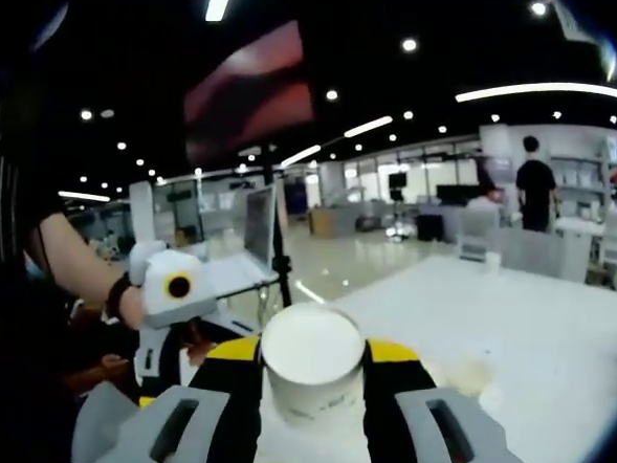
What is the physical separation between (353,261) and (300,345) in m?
3.682

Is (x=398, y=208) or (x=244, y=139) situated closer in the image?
(x=244, y=139)

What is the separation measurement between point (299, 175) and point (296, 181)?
6.82 inches

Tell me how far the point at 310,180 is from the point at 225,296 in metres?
5.311

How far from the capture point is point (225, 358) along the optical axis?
7.7 cm

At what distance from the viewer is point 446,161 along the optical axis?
14.370ft

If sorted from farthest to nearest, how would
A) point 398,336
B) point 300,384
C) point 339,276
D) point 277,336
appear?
point 339,276
point 398,336
point 277,336
point 300,384

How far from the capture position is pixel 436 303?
592 millimetres

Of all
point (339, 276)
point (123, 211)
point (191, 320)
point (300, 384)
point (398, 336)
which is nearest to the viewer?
point (300, 384)

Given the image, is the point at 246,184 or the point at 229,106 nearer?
the point at 229,106

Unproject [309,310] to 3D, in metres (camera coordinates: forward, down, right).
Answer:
(0.115, 0.043, 0.001)

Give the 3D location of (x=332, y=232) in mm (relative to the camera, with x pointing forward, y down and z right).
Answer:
(4988, 11, 542)

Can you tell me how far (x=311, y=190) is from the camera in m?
5.646

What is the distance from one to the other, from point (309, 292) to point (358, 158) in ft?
13.190

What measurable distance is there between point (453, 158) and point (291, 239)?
4490mm

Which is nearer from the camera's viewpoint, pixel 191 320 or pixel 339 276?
pixel 191 320

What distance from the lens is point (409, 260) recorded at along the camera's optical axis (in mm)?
3319

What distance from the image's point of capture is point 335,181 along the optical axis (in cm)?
563.2

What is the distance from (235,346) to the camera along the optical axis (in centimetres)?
9.0

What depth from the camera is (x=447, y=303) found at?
1.882 ft

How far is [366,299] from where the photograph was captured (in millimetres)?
711

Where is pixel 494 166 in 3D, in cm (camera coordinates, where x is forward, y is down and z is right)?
(196.3, -86.0, 232.0)

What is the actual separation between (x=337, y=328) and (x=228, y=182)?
5.681m
